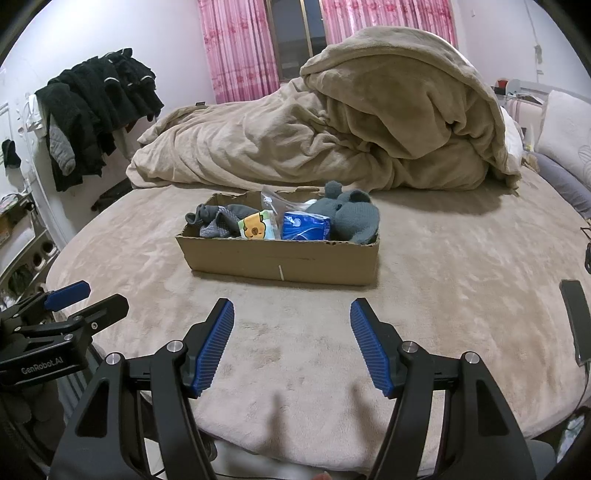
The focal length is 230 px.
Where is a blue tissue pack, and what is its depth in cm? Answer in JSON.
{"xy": [300, 225], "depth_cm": 27.6}
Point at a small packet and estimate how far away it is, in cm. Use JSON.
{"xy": [259, 225], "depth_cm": 27.2}
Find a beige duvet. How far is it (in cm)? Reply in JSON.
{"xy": [388, 109], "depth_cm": 31.4}
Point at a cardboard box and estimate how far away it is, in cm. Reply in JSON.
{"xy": [290, 260], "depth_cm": 25.9}
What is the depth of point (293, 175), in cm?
47.6
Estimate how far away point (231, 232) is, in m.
0.307
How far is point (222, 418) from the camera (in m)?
0.163
